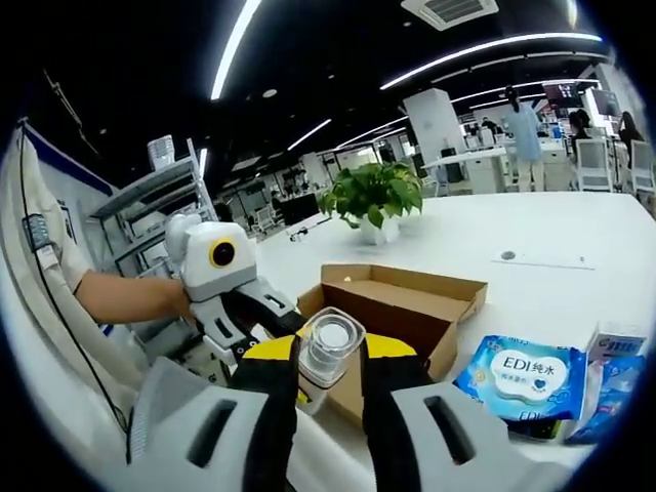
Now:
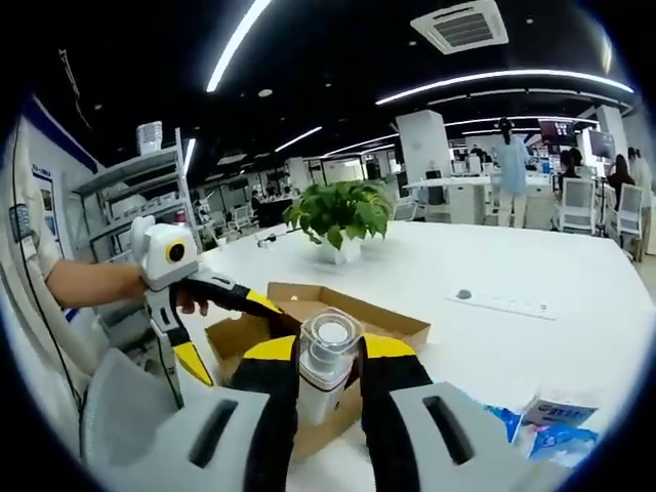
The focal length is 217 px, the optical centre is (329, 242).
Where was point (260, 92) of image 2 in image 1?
[265, 93]
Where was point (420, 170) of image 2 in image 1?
[435, 149]
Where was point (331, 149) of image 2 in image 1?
[343, 140]
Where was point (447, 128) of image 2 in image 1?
[454, 104]
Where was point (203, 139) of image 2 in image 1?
[214, 149]
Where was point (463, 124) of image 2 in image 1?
[470, 98]
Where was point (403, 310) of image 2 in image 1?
[454, 276]
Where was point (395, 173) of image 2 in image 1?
[410, 156]
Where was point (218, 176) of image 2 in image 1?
[235, 182]
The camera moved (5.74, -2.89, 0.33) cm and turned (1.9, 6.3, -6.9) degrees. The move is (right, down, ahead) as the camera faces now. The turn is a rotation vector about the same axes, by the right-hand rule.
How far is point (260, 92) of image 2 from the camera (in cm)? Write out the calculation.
In image 1: (265, 93)
Lens distortion: too large to triangulate
Depth by eye ~ 267.4 cm
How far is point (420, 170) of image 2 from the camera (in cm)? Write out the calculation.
In image 1: (435, 149)
Lens distortion: too large to triangulate
Depth by eye ~ 492.3 cm
